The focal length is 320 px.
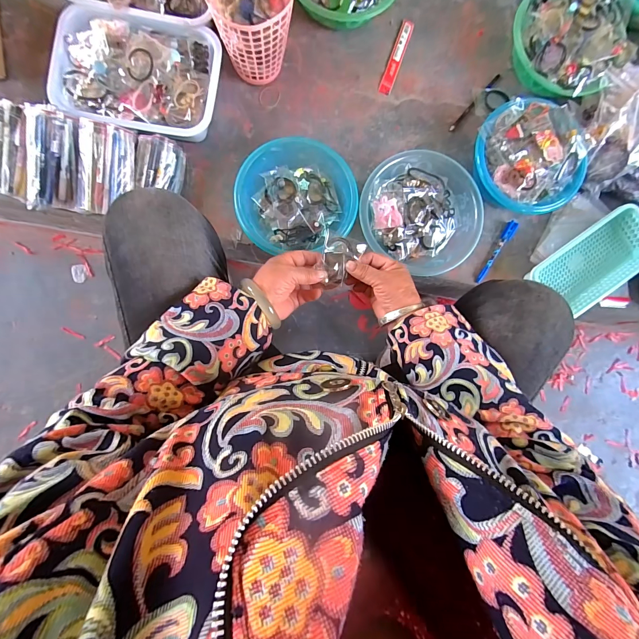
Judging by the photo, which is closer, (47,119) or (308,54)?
(47,119)

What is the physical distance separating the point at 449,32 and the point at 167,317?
0.868 metres

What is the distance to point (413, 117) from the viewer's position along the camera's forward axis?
0.699 meters

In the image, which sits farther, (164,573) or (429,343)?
(429,343)

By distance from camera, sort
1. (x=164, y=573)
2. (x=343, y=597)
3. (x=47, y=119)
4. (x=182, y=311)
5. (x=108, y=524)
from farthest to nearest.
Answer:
(x=47, y=119) > (x=182, y=311) > (x=108, y=524) > (x=164, y=573) > (x=343, y=597)

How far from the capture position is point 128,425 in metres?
0.275

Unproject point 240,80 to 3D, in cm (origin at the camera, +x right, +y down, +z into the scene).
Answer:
(-16.5, -50.0, 66.7)

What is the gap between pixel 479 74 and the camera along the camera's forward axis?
2.353ft

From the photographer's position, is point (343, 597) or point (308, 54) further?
point (308, 54)

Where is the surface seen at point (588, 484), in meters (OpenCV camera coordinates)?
(0.207, 0.127, 0.247)

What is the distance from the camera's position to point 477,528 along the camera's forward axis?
5.55 inches

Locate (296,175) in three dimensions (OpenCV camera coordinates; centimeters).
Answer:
(-4.5, -28.1, 62.6)

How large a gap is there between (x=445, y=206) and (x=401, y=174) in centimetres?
11.3

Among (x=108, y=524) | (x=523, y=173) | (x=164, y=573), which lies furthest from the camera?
(x=523, y=173)

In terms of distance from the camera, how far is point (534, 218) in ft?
2.362

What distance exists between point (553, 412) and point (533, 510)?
97.1 centimetres

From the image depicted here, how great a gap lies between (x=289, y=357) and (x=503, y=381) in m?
0.246

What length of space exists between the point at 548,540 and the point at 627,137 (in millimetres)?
863

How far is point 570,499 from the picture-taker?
0.235m

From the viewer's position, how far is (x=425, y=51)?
2.312ft

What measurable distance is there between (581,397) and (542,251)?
0.490 metres

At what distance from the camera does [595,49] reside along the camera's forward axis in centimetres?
65.7

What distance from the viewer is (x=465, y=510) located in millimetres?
147
